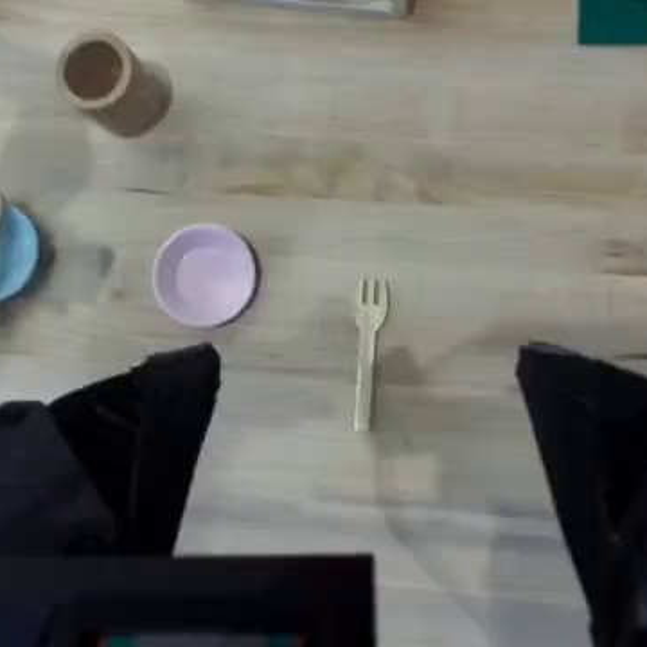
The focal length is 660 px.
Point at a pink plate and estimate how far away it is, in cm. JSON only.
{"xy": [205, 261], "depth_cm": 50.0}
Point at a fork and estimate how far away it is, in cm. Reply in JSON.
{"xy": [374, 286], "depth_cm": 49.2}
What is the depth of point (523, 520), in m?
0.468
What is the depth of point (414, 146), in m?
0.499
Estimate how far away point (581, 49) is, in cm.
49.5
